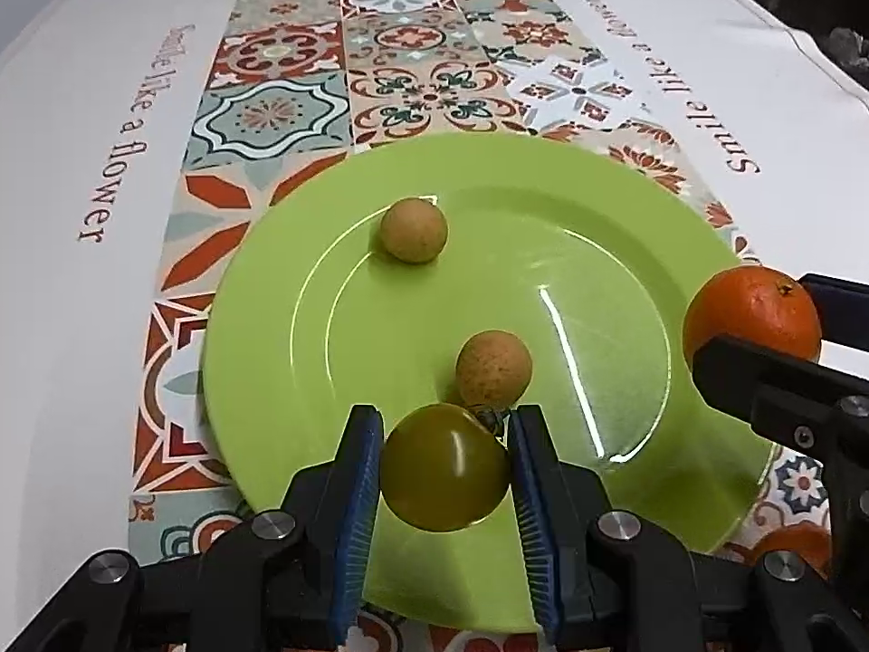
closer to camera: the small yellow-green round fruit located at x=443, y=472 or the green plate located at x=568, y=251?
the small yellow-green round fruit
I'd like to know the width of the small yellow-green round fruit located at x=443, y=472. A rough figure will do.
about 3 cm
